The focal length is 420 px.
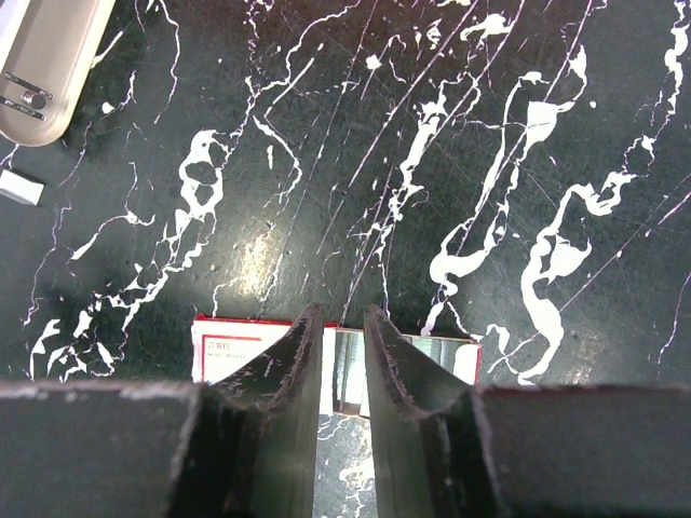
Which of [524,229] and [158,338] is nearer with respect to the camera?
[524,229]

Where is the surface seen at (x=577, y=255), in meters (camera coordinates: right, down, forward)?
(0.099, -0.004, 0.184)

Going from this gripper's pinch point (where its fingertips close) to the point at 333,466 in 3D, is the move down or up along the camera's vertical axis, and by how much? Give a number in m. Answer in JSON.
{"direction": "down", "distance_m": 0.076}

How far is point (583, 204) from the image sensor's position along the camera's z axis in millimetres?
184

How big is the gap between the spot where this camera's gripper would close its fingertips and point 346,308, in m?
0.048

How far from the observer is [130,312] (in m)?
0.212

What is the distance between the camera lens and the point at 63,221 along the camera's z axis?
21.7cm

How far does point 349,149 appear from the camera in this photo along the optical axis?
0.197 metres

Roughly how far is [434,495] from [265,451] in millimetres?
23

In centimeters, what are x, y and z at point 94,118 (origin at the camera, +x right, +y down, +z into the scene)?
(-13.1, -7.5, 21.5)

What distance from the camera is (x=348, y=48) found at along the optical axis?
197 millimetres

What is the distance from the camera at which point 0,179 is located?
0.720ft

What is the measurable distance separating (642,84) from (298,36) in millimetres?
156

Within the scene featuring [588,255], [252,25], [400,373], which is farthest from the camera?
[252,25]

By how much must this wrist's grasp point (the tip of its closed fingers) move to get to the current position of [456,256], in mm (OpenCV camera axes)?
(50, -23, 42)

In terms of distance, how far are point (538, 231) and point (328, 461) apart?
0.468ft

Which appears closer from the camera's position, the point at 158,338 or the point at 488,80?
the point at 488,80

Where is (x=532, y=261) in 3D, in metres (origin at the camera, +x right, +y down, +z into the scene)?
(0.081, -0.001, 0.186)

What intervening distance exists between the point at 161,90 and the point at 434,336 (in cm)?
18.0

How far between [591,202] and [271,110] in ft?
0.497

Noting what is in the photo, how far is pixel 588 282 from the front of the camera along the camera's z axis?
0.601ft

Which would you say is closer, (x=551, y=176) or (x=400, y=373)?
(x=400, y=373)

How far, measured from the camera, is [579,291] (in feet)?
0.603

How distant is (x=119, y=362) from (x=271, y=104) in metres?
0.150

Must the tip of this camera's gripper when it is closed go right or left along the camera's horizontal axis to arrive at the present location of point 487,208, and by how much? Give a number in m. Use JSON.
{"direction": "right", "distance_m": 0.063}

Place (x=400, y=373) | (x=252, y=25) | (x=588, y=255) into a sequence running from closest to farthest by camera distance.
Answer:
(x=400, y=373)
(x=588, y=255)
(x=252, y=25)

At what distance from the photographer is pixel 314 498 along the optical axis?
19.9 cm
